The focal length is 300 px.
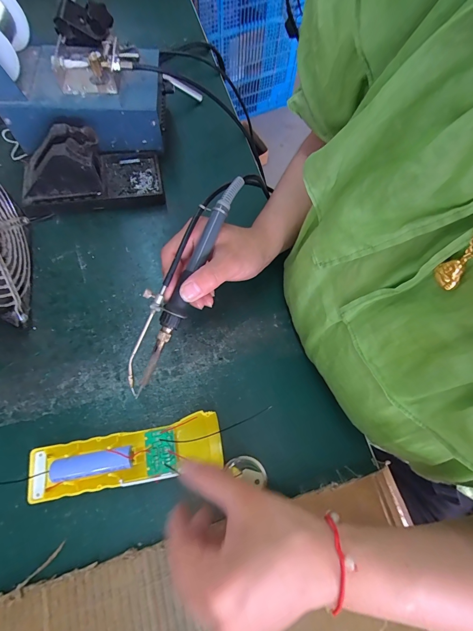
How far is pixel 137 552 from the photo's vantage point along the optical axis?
0.252 metres

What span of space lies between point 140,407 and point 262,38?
5.163 feet

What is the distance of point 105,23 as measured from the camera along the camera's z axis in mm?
373

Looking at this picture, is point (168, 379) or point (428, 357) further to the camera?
point (168, 379)

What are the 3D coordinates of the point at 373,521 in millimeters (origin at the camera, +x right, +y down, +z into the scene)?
(123, 186, 273)

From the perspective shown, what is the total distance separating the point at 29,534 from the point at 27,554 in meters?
0.013

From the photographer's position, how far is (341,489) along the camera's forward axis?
0.927 ft

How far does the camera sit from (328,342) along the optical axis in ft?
0.919

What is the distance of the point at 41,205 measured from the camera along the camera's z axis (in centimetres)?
36.1

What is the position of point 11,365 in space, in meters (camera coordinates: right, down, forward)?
(-0.230, 0.051, 0.309)

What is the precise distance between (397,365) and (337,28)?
0.812 ft

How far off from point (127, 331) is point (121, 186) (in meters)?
0.194

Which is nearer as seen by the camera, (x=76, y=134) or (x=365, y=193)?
(x=365, y=193)

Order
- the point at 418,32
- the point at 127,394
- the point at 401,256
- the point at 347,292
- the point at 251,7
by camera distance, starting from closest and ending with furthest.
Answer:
1. the point at 418,32
2. the point at 401,256
3. the point at 347,292
4. the point at 127,394
5. the point at 251,7

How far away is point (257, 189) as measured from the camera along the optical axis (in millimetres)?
345

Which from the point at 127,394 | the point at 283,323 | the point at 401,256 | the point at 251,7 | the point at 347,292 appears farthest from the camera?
the point at 251,7

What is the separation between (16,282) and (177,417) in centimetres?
21.5

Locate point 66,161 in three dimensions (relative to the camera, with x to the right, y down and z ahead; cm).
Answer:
(-18.3, -16.6, 32.6)

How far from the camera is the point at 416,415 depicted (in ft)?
0.692

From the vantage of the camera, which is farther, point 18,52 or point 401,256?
point 18,52

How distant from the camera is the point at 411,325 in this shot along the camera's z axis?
0.205 metres

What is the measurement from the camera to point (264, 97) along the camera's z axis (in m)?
1.443

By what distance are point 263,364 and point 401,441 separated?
0.465ft
